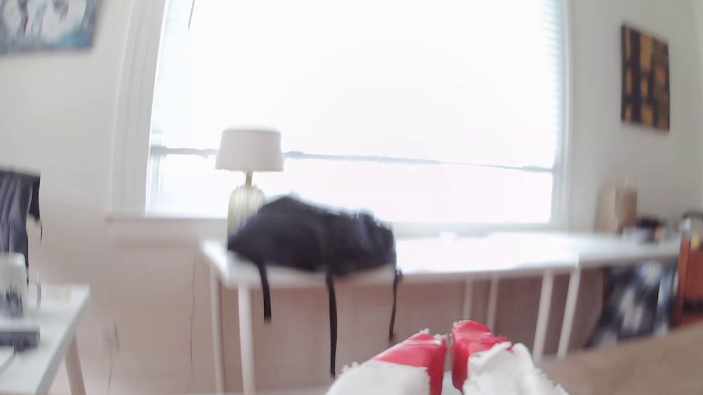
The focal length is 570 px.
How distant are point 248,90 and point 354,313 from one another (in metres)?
0.90

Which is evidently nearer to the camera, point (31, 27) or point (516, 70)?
point (31, 27)

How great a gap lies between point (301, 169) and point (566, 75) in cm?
123.6

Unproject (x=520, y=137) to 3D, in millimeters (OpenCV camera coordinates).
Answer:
(690, -253, 2234)

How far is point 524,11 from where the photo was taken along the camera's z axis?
7.182 ft

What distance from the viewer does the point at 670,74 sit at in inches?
101.36

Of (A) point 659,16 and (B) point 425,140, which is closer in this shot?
(B) point 425,140

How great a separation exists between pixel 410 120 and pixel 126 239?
111.5 cm

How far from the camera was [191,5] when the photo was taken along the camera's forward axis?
175.3cm

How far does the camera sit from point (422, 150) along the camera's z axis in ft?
6.85

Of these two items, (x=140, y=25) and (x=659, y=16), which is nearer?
(x=140, y=25)

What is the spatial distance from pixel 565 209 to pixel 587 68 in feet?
2.21

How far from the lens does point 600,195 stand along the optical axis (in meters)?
2.43

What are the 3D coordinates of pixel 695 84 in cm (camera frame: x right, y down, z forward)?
(196.8, -70.0, 266.5)

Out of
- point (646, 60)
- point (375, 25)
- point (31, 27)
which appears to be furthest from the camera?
point (646, 60)

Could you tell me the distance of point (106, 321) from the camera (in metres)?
1.79

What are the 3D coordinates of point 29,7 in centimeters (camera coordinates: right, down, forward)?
(-120.4, -71.6, 155.6)

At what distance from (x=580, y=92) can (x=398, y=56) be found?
920 millimetres

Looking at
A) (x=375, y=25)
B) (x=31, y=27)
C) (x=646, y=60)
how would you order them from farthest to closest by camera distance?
(x=646, y=60) > (x=375, y=25) > (x=31, y=27)

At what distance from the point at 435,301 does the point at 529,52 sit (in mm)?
1114

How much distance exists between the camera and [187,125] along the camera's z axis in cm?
180.2

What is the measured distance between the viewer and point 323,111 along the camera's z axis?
6.391 feet

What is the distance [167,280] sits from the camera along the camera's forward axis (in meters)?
1.85
